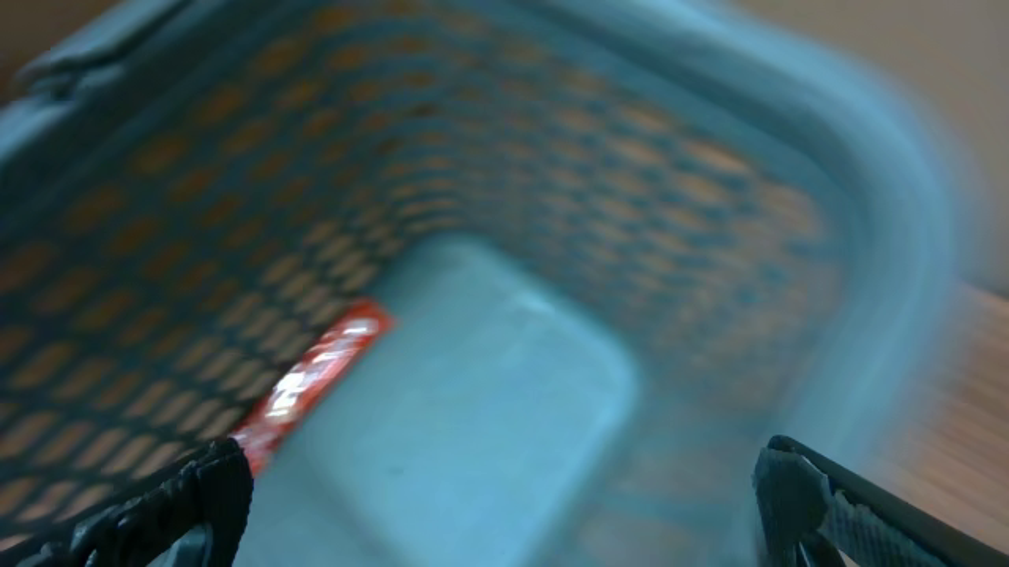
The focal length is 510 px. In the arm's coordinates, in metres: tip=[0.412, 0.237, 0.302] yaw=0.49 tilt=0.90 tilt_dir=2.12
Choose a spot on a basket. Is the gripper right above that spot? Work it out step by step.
Basket: at (278, 156)
Where the gripper would land: (531, 508)
Gap right in the image ≈ -0.138 m
Gap up in the image ≈ 0.177 m
Image right, in the arm's axes = (cos(yaw), sin(yaw)) = (cos(0.49), sin(0.49)) = (0.882, 0.471)
Image up, in the arm's axes = (-sin(yaw), cos(yaw)) = (-0.471, 0.882)
Move = gap right × image right + gap up × image up = -0.138 × (0.882, 0.471) + 0.177 × (-0.471, 0.882) = (-0.205, 0.091) m
Goal = tip + move = (0.412, 0.237) + (-0.205, 0.091) = (0.207, 0.328) m
Distance to move = √((-0.205)² + 0.091²) = 0.224 m
Lined up (within 0.02 m)? 0.224 ≥ 0.02, so no
